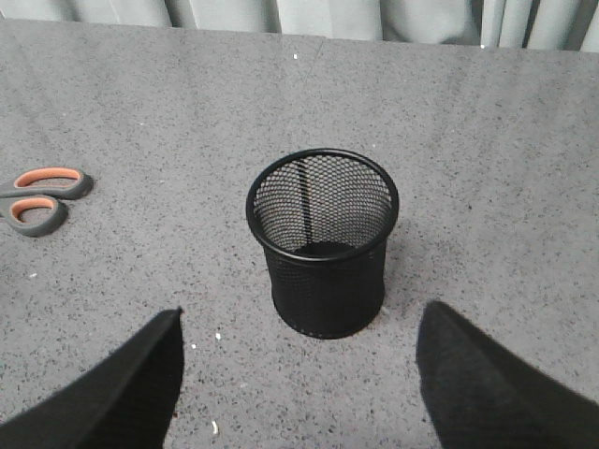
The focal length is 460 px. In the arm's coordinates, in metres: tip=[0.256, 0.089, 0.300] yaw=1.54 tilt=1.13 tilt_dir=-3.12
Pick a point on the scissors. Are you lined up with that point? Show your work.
Scissors: at (20, 196)
Spot straight below the gripper: below the image
Error right in the image ~ -0.273 m
Error up in the image ~ 0.252 m
Image right, in the arm's axes = (cos(yaw), sin(yaw)) = (cos(1.54), sin(1.54)) = (0.031, 1.000)
Image up, in the arm's axes = (-sin(yaw), cos(yaw)) = (-1.000, 0.031)
Move = error right * image right + error up * image up = -0.273 * (0.031, 1.000) + 0.252 * (-1.000, 0.031) = (-0.260, -0.265) m
Goal = tip + move = (0.256, 0.089) + (-0.260, -0.265) = (-0.004, -0.176) m
Length of the move = sqrt((-0.260)**2 + (-0.265)**2) = 0.371 m
Lined up (within 0.02 m)? 0.371 >= 0.02, so no
